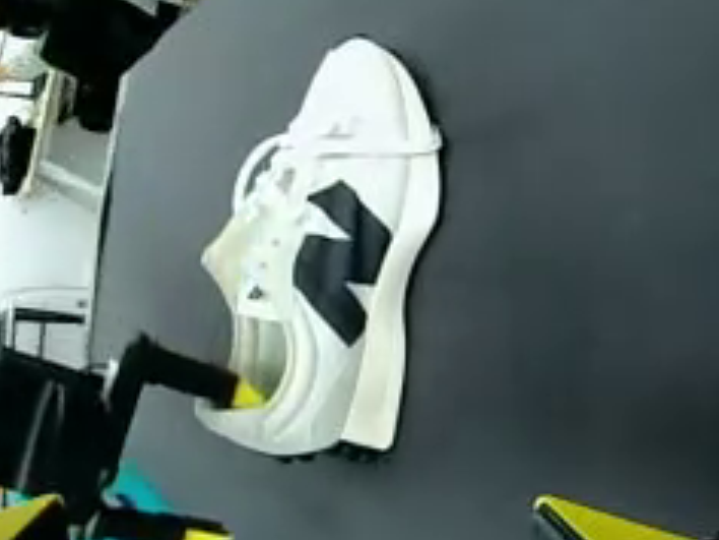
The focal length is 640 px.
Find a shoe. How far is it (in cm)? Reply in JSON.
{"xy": [339, 202], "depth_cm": 40.0}
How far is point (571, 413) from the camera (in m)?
0.303
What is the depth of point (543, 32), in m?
0.349
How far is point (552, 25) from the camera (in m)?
0.342
